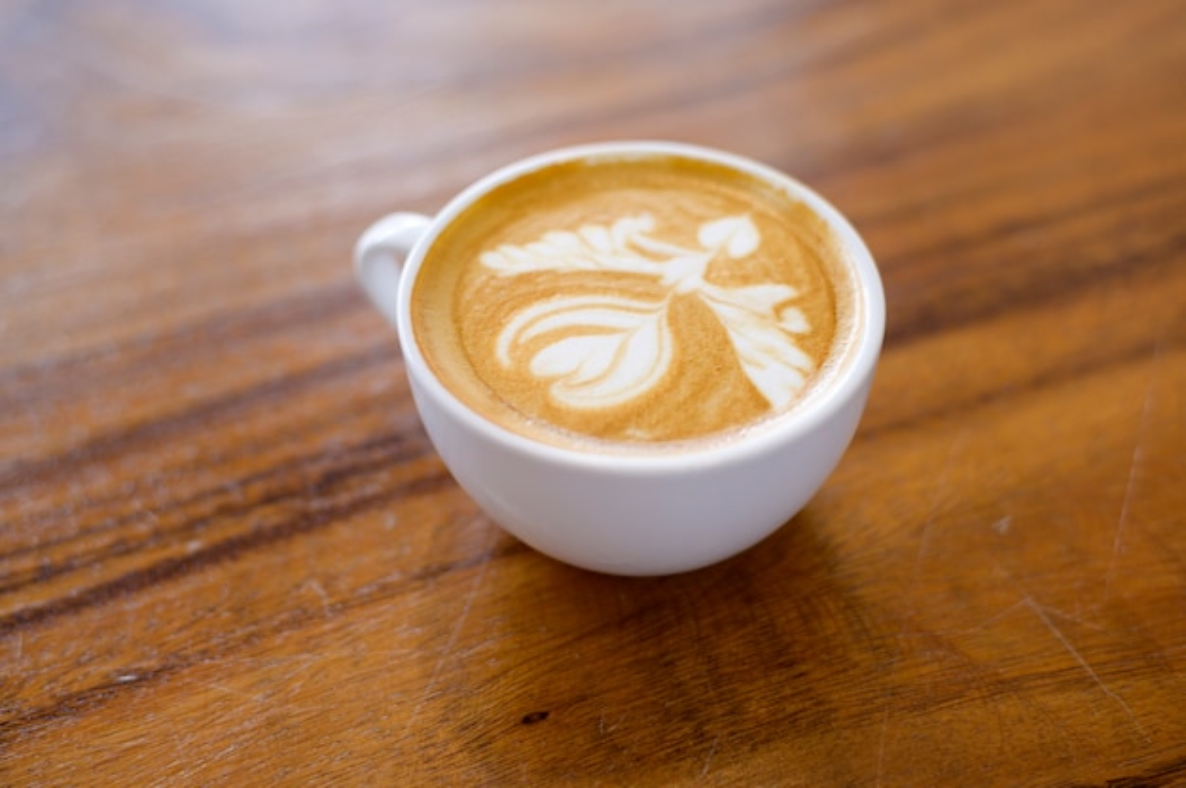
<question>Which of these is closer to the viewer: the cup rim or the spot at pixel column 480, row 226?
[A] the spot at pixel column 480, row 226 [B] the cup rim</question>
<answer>[B] the cup rim</answer>
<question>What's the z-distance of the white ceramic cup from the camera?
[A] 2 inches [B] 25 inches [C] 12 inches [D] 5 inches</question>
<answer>[C] 12 inches</answer>
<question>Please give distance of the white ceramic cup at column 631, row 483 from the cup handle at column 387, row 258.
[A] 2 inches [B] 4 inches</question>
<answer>[B] 4 inches</answer>
